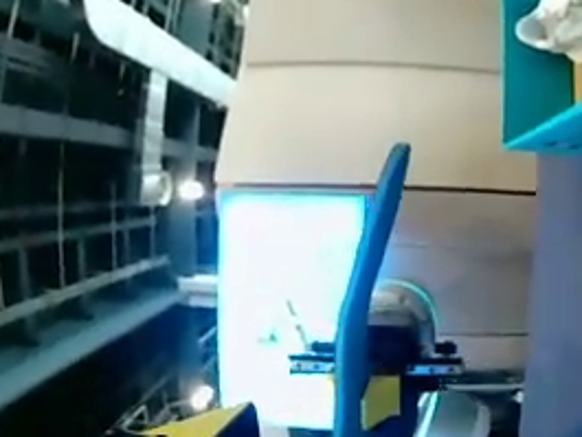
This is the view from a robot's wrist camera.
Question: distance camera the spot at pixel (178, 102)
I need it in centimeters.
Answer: 650.4 centimeters.

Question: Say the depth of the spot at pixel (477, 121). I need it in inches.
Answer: 79.8 inches.

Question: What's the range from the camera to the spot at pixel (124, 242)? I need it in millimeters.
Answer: 6128 millimeters.

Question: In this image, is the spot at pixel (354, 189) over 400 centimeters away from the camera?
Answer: No.

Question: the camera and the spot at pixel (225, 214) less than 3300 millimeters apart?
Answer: Yes.

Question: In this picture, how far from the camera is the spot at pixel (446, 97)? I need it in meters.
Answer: 2.088 meters.

